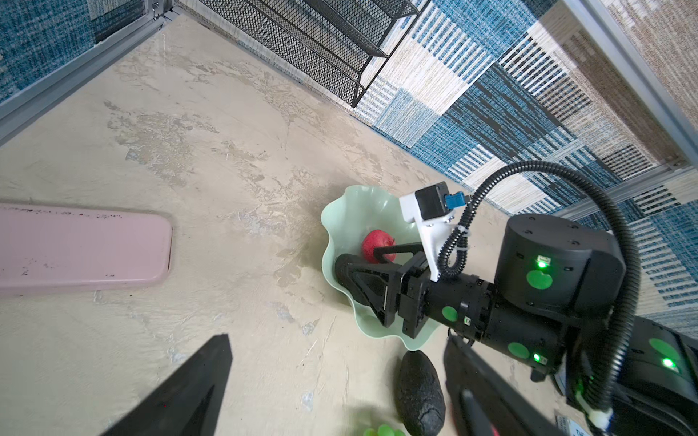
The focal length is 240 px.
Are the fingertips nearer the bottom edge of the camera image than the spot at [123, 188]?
yes
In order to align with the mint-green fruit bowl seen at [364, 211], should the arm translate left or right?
right
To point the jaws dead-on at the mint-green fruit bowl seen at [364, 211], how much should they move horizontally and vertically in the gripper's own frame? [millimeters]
53 mm right, 99 mm down
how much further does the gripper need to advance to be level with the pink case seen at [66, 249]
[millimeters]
about 117 mm
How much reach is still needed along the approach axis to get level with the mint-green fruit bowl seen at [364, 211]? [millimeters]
about 309 mm
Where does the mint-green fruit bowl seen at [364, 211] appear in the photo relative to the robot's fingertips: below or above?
above
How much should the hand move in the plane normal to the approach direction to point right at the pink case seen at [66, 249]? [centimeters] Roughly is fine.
23 cm left, 4 cm down
